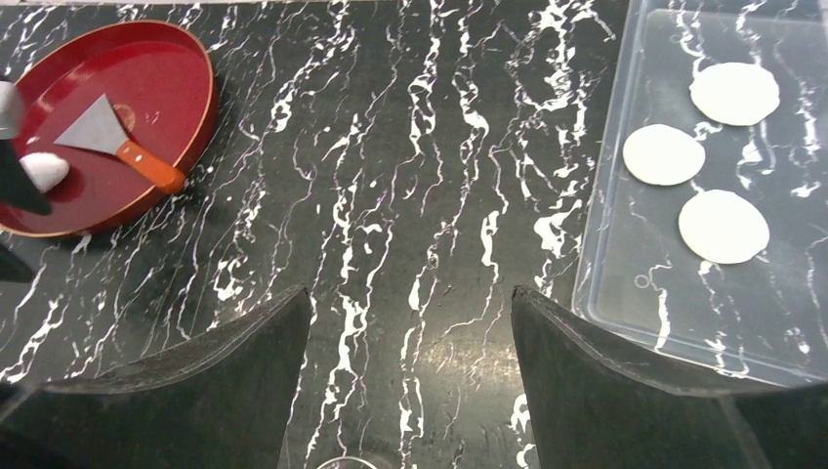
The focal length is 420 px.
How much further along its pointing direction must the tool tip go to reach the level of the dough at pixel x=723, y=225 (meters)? 0.144 meters
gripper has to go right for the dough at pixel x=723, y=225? yes
